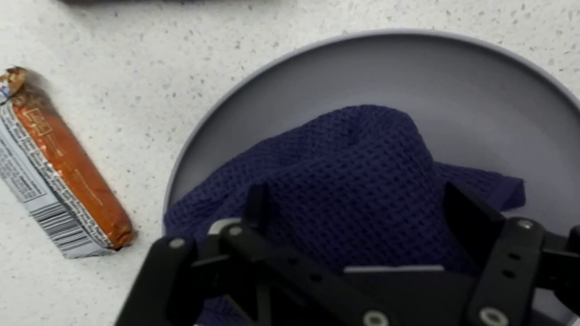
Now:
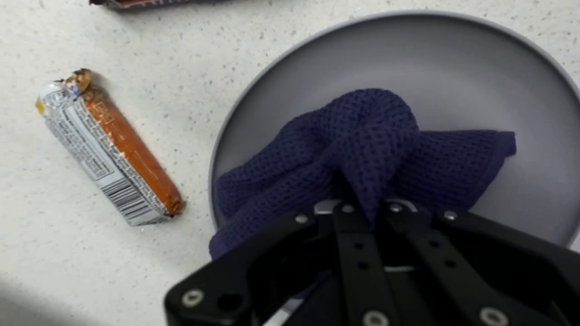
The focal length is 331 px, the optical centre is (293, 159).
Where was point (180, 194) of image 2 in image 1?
[131, 223]
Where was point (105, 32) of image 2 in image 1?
[49, 25]
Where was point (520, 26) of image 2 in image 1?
[539, 58]
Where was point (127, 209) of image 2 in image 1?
[61, 239]
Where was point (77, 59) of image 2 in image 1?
[14, 54]
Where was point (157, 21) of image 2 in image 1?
[113, 17]
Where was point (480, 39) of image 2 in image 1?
[493, 70]
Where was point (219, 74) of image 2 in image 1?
[185, 87]
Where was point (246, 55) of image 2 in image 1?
[218, 66]
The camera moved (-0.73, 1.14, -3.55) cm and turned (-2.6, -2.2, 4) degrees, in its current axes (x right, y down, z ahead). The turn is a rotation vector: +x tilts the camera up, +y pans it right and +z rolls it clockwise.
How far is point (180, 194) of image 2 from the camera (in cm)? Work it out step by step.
In image 1: (131, 223)
Lens distortion: small
Without the rotation = (131, 223) rotated by (2.6, 2.2, -4) degrees = (152, 217)
Parallax in x = 152 − 180 = -28 px
Pixels from centre = 152 − 293 = -141 px
Depth = (focal length × move right − pixels from centre × move ahead) / parallax = (331 × (-0.73) − (-141) × (-3.55)) / (-28) = (-241.63 − 500.55) / (-28) = -742.18 / (-28) = 26.5 cm
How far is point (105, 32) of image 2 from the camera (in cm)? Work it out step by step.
In image 1: (49, 25)
Lens distortion: small
Without the rotation = (49, 25) rotated by (2.6, 2.2, -4) degrees = (55, 28)
Parallax in x = 55 − 105 = -50 px
Pixels from centre = 55 − 293 = -238 px
Depth = (focal length × move right − pixels from centre × move ahead) / parallax = (331 × (-0.73) − (-238) × (-3.55)) / (-50) = (-241.63 − 844.9) / (-50) = -1086.53 / (-50) = 21.7 cm
